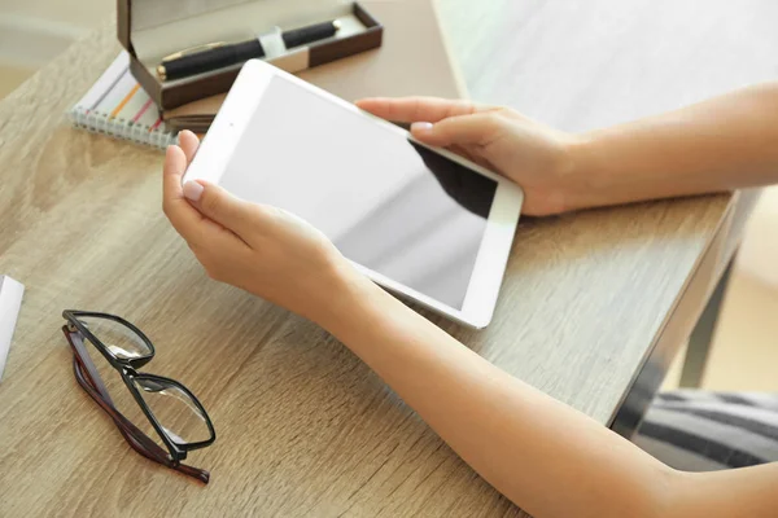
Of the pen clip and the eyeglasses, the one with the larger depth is the pen clip.
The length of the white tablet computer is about 0.197 meters.
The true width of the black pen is 0.013 meters.
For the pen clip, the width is 0.003 meters.
